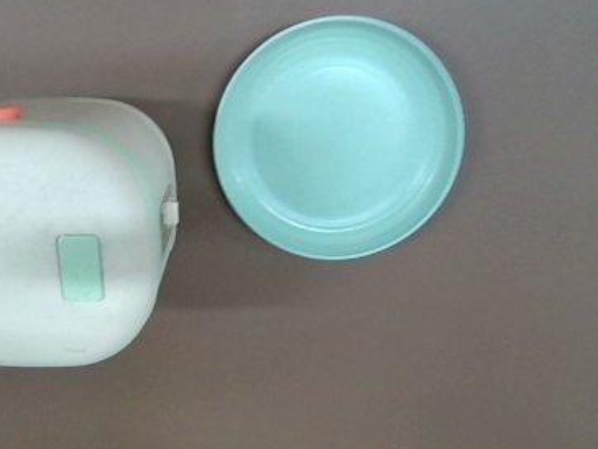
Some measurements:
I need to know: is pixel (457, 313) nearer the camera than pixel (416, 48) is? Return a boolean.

false

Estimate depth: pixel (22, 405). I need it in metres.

around 0.618 m

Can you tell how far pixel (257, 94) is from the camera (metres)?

around 0.516 m

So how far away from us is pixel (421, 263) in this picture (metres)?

around 0.580 m

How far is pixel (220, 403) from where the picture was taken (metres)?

around 0.623 m

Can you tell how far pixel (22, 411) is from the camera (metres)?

around 0.622 m

